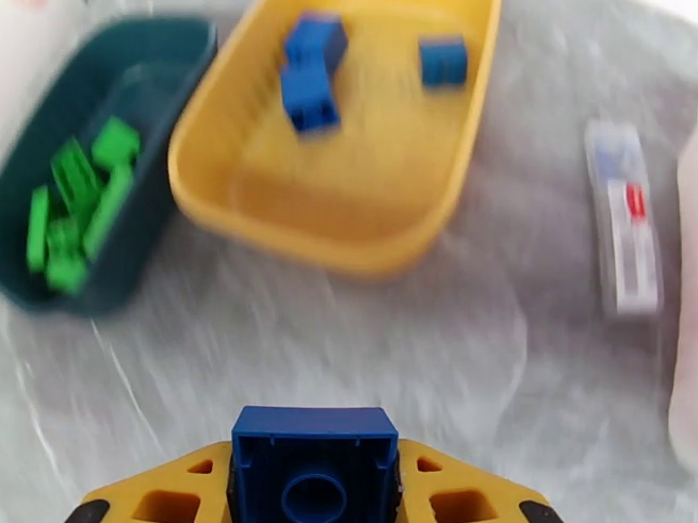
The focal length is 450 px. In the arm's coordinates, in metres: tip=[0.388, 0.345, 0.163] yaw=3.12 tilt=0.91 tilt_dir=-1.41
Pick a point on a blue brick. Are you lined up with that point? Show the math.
Blue brick: at (314, 472)
Where the gripper would land if lowered vertically: (318, 462)
Error right in the image ≈ 0.002 m
Error up in the image ≈ -0.001 m
Image right, in the arm's axes = (cos(yaw), sin(yaw)) = (cos(3.12), sin(3.12)) = (-1.000, 0.022)
Image up, in the arm's axes = (-sin(yaw), cos(yaw)) = (-0.022, -1.000)
Move = error right × image right + error up × image up = 0.002 × (-1.000, 0.022) + (-0.001) × (-0.022, -1.000) = (-0.002, 0.001) m
Goal = tip + move = (0.388, 0.345) + (-0.002, 0.001) = (0.386, 0.346) m
Length of the move = √((-0.002)² + 0.001²) = 0.002 m
Lined up (within 0.02 m)? 0.002 < 0.02, so yes
